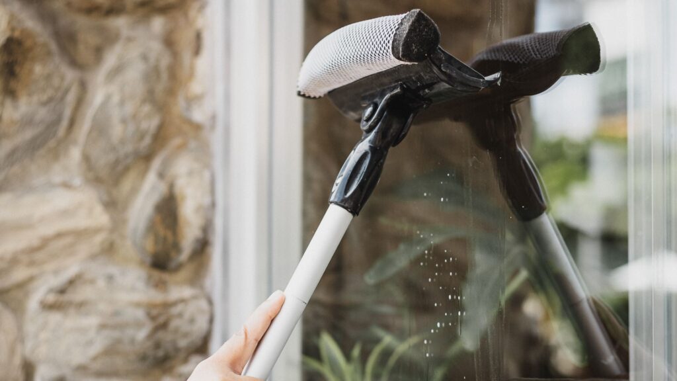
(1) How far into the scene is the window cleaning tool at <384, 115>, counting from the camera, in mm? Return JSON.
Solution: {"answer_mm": 657}
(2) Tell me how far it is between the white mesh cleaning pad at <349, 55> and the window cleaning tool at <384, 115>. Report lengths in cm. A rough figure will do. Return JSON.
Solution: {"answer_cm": 6}
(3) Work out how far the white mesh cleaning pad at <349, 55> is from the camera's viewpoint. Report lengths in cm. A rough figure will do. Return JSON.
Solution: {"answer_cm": 66}
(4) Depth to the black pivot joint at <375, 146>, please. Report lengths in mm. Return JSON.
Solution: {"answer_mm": 655}
